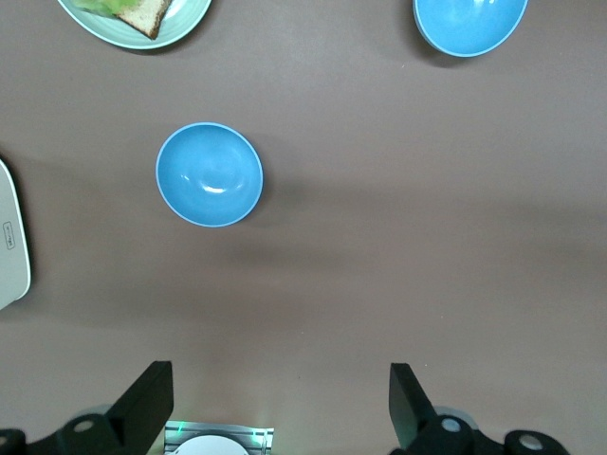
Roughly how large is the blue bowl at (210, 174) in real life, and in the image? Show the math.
Actual size ≈ 13.3 cm
Edges: (156, 174), (262, 174)
Apparent size = 262 - 156 = 106 px
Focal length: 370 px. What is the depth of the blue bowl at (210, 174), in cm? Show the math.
Distance from the camera = focal length × actual size / apparent size = 370 × 13.3 / 106 = 46.4 cm
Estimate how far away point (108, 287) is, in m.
0.56
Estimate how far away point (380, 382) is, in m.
0.65
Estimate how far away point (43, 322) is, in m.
0.58
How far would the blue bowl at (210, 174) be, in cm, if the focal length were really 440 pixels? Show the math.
Distance from the camera = focal length × actual size / apparent size = 440 × 13.3 / 106 = 55.2 cm
